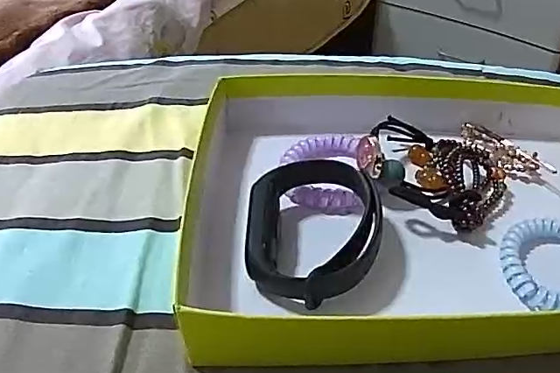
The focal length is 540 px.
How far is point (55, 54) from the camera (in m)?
0.45
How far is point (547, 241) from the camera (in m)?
0.24
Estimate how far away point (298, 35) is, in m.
0.86
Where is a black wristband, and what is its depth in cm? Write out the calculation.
Pixel: (331, 279)
Edge pixels: (247, 230), (381, 239)
Apparent span = √((381 - 247)² + (239 - 230)²) = 134 px
Physical span ≈ 5.2 cm
Depth = focal length × physical span / apparent span = 540 × 5.2 / 134 = 21.0 cm
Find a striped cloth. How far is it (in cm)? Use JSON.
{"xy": [14, 367], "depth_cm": 17.7}
